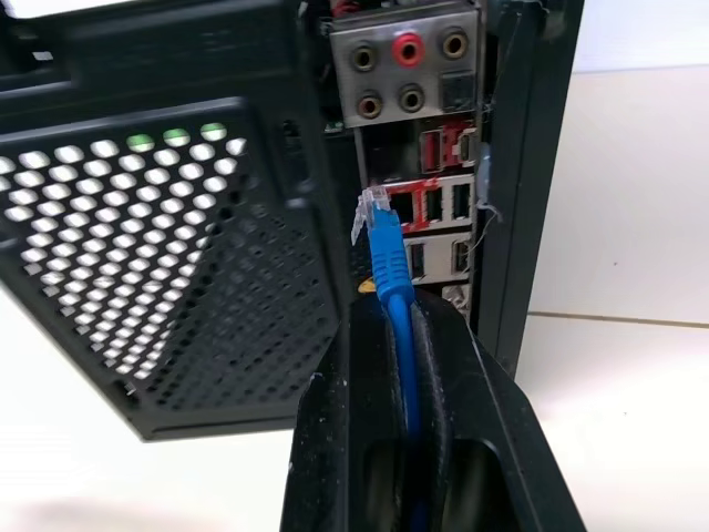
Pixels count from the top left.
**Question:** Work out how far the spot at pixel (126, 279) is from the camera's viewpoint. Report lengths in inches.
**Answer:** 6.3 in

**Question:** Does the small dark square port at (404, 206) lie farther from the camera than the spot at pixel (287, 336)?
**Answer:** nope

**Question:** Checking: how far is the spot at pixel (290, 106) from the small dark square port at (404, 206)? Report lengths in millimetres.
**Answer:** 48 mm

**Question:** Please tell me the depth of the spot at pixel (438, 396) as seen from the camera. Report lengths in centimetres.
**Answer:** 6.3 cm

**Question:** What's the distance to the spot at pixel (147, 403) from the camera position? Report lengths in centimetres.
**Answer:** 20.6 cm

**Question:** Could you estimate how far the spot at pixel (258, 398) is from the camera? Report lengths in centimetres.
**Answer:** 20.6 cm

